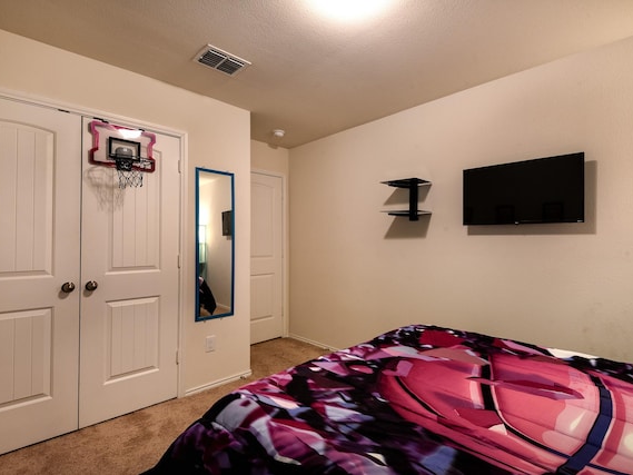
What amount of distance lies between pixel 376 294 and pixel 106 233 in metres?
2.39

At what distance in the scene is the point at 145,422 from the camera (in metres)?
2.32

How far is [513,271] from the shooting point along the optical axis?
2379mm

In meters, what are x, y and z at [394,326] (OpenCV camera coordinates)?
(0.76, 0.87, 3.13)

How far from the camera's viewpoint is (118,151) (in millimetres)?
2330

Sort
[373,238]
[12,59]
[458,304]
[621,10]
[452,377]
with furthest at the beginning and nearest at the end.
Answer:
[373,238] > [458,304] > [12,59] > [621,10] > [452,377]

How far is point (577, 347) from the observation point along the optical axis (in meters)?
2.09

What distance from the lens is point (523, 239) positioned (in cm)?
234

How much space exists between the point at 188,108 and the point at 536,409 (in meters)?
2.95

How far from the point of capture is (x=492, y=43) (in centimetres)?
201

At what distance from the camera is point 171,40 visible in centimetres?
209

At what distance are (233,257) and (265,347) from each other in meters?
1.46

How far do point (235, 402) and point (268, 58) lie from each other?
6.99ft

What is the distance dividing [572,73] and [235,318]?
10.6 ft

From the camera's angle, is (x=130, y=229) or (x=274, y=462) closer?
(x=274, y=462)

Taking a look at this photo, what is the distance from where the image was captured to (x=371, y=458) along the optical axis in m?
0.84

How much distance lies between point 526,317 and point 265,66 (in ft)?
8.65

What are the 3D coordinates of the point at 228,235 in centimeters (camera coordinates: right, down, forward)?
(-80, -2, 298)

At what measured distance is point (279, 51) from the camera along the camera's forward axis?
85.5 inches

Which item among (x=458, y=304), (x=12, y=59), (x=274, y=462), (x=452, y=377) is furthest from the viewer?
(x=458, y=304)

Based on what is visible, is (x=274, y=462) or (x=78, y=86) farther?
(x=78, y=86)

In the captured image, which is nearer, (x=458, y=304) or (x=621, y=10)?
(x=621, y=10)

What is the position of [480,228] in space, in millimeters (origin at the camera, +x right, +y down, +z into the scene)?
(1325, -71, 2565)
